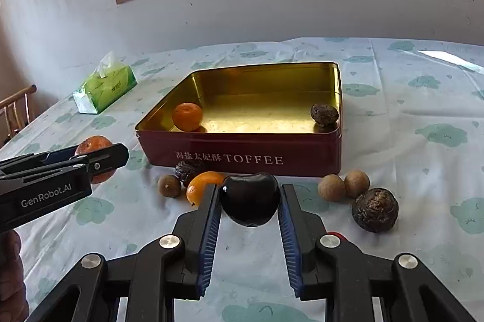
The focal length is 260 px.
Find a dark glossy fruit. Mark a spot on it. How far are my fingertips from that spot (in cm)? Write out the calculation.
Where the fingertips would meet: at (251, 197), depth ≈ 12.9 cm
Dark glossy fruit: at (249, 200), depth ≈ 10.9 cm
Ahead = object depth - fingertip depth = 10.9 - 12.9 = -2.0 cm
Right of the fingertips ≈ -0.1 cm
Down from the fingertips ≈ -0.5 cm
Total distance = √(ahead² + right² + down²) = √((-2.0)² + (-0.1)² + (-0.5)²) = 2.1 cm
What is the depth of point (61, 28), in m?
1.158
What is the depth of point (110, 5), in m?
0.942
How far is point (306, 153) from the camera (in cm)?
23.5
